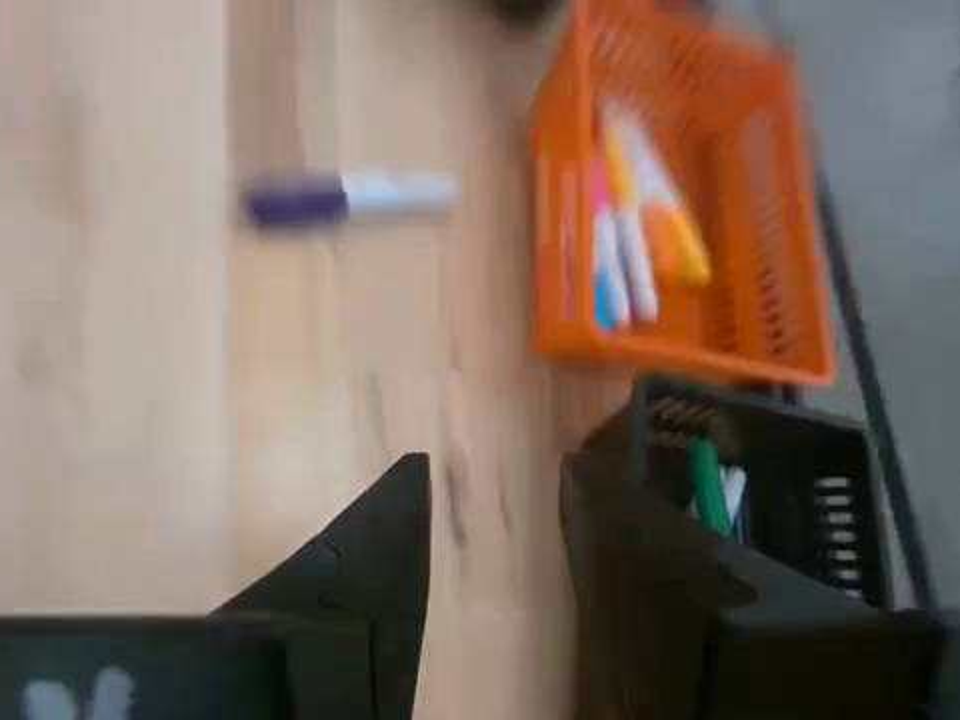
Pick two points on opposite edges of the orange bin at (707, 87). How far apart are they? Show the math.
Actual size ~ 11.6 cm
Opposite edges: (534, 196), (810, 190)
Apparent size = sqrt((810 - 534)**2 + (196 - 190)**2) = 276 px
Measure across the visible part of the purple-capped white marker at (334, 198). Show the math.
Actual size ~ 8.6 cm
Opposite edges: (247, 208), (456, 186)
Apparent size = sqrt((456 - 247)**2 + (208 - 186)**2) = 210 px
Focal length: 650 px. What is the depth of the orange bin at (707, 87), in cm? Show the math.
Depth = focal length * actual size / apparent size = 650 * 11.6 / 276 = 27.3 cm
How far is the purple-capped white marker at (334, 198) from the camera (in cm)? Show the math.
Depth = focal length * actual size / apparent size = 650 * 8.6 / 210 = 26.6 cm
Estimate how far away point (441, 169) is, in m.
0.272
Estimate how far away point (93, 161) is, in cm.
21.9
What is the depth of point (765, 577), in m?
0.064
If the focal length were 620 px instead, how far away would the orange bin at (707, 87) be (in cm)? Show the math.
Depth = focal length * actual size / apparent size = 620 * 11.6 / 276 = 26.1 cm
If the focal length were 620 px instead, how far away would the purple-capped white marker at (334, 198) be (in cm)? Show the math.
Depth = focal length * actual size / apparent size = 620 * 8.6 / 210 = 25.4 cm
